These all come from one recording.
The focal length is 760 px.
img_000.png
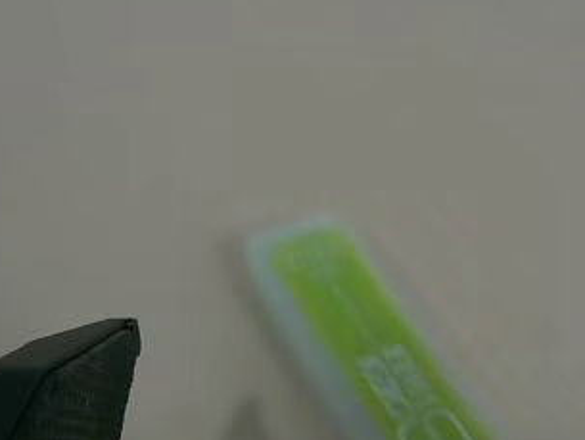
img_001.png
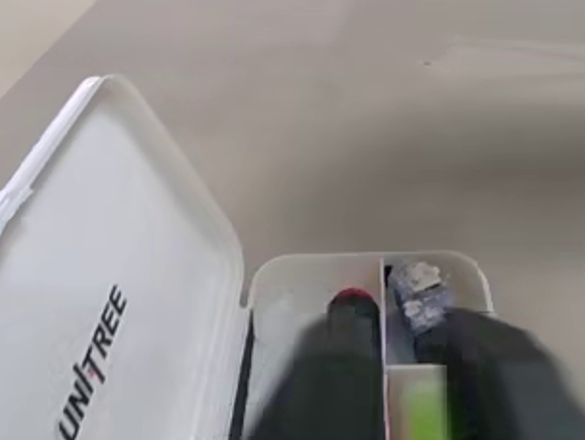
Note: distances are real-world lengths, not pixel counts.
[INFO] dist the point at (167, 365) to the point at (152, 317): 15 millimetres.
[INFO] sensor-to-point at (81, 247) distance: 199 millimetres.
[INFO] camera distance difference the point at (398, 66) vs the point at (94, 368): 289 millimetres.
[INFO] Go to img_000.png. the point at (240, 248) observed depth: 180 millimetres.
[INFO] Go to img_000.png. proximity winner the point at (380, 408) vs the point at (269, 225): The point at (380, 408).
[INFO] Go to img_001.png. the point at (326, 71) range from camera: 481 millimetres.
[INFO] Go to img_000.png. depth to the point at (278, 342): 161 millimetres.
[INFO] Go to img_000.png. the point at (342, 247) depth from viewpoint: 182 millimetres.
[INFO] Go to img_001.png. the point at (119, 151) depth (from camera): 229 millimetres.
